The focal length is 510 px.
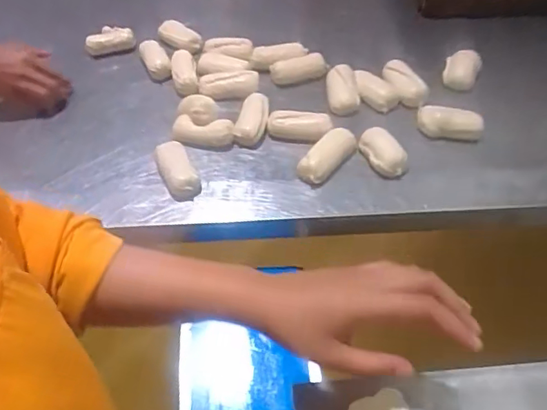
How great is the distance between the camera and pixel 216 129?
74.4 cm

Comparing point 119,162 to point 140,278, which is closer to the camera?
point 140,278

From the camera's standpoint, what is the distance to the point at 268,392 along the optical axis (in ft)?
1.960

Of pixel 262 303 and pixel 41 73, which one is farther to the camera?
pixel 41 73

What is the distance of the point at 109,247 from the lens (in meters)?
0.398

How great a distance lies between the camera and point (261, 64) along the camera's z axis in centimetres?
84.7

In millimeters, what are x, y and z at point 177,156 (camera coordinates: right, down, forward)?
(-136, -68, 710)

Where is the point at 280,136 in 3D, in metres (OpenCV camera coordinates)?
(0.009, -0.102, 0.756)

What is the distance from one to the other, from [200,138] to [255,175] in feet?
0.340

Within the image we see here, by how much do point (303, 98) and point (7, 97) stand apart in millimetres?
486

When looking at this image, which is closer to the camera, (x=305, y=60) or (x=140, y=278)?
(x=140, y=278)

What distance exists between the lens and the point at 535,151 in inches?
27.50

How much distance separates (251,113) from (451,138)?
0.290 meters

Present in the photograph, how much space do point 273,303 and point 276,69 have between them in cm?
55.5

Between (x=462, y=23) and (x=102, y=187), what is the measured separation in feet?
2.224

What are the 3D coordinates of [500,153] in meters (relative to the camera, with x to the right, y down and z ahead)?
(0.308, -0.071, 0.711)

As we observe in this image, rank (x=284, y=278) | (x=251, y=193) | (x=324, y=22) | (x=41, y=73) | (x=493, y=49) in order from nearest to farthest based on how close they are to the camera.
(x=284, y=278) < (x=251, y=193) < (x=41, y=73) < (x=493, y=49) < (x=324, y=22)

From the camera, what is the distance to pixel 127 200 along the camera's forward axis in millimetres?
693

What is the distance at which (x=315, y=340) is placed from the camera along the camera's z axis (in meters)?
0.385

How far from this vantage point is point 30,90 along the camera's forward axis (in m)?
0.790

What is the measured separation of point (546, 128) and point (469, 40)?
27.5 centimetres

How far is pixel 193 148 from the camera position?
29.40 inches

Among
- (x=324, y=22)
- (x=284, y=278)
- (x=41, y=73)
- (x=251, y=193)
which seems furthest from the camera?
(x=324, y=22)
